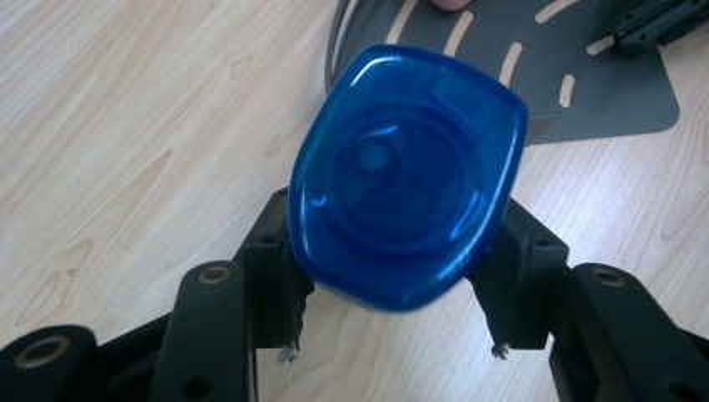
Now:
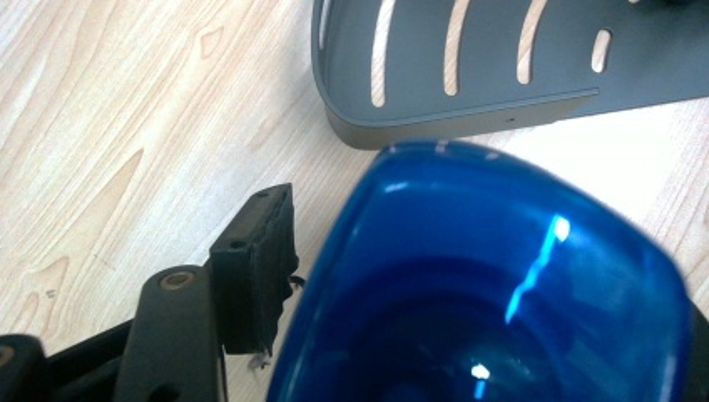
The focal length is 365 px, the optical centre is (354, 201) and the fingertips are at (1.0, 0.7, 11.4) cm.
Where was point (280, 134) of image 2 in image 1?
[291, 145]
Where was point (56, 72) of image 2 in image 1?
[105, 84]
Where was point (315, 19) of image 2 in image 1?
[329, 49]
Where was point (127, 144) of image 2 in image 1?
[159, 146]
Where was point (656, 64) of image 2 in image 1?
[612, 103]
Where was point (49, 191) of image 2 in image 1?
[84, 182]
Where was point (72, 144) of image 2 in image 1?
[111, 143]
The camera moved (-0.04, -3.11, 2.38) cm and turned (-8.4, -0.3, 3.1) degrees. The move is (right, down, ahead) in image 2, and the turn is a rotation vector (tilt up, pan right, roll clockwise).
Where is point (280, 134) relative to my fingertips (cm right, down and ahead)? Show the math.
Same point in image 1: (291, 145)
Lens distortion: small
Without the rotation = (291, 145) rotated by (8.4, 0.3, -3.1) degrees = (286, 92)
Parallax in y = 92 - 134 = -42 px
Pixels from centre = 92 - 201 = -109 px
Depth = (focal length * move down - pixels from centre * move ahead) / parallax = (365 * (-3.11) - (-109) * 2.38) / (-42) = (-1135.15 - (-259.42)) / (-42) = -875.73 / (-42) = 20.9 cm
Right of the camera = (x - centre x) * depth / focal length = (280 - 354) * 20.9 / 365 = -4.2 cm
Down from the camera = (y - centre y) * depth / focal length = (134 - 201) * 20.9 / 365 = -3.8 cm
Offset = (right, down, depth) - fingertips = (-4.2, -3.8, 20.9) - (1.0, 0.7, 11.4) = (-5.2, -4.5, 9.5) cm
Is that point where the fingertips would close? no
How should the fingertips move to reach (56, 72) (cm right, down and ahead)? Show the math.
Same point in image 1: (105, 84)
Lens distortion: small
Without the rotation = (105, 84) rotated by (8.4, 0.3, -3.1) degrees = (86, 37)
Parallax in y = 37 - 72 = -35 px
Pixels from centre = 37 - 201 = -164 px
Depth = (focal length * move down - pixels from centre * move ahead) / parallax = (365 * (-3.11) - (-164) * 2.38) / (-35) = (-1135.15 - (-390.32)) / (-35) = -744.83 / (-35) = 21.3 cm
Right of the camera ≈ -17.7 cm
Down from the camera ≈ -7.6 cm
Offset = (right, down, depth) - fingertips = (-17.7, -7.6, 21.3) - (1.0, 0.7, 11.4) = (-18.7, -8.3, 9.9) cm
Is that point where the fingertips would close? no
